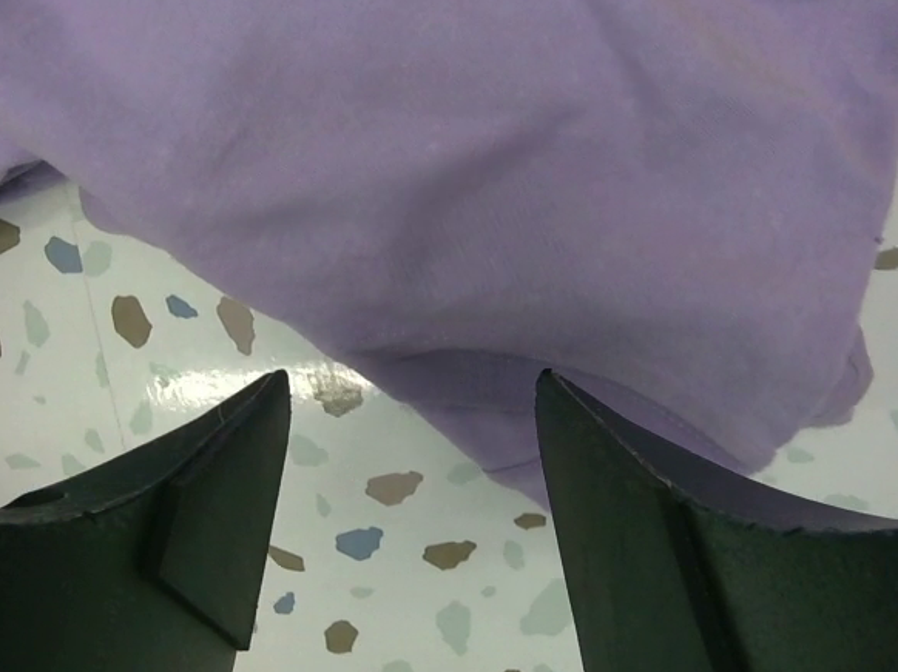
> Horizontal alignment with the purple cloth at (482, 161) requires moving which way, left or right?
right
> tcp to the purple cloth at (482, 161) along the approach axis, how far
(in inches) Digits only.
1.7
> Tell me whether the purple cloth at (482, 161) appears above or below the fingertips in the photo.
above
